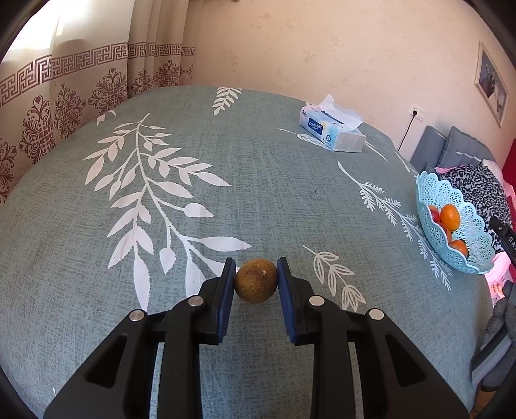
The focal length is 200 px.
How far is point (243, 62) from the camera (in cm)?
86.3
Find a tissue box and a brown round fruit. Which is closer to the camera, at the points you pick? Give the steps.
Tissue box: at (332, 132), depth ≈ 32.1 cm
Brown round fruit: at (255, 285), depth ≈ 10.5 cm
Compare the depths: 10.5 < 32.1
Answer: brown round fruit
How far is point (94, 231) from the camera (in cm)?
13.8
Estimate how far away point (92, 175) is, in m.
0.180
